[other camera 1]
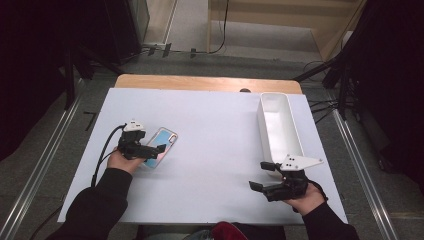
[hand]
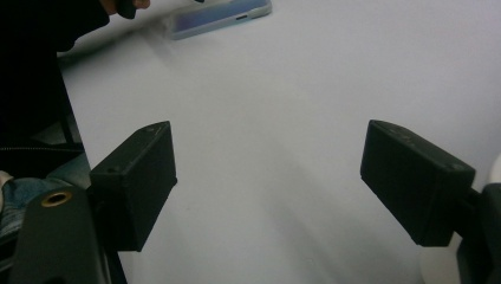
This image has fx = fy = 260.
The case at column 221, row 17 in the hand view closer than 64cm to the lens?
yes
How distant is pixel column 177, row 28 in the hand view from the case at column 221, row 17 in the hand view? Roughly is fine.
7cm
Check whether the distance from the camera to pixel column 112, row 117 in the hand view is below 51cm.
yes
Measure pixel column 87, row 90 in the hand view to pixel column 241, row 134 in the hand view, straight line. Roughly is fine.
23cm
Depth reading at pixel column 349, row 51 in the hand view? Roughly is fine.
26cm
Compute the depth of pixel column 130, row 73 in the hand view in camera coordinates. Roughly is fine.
33cm
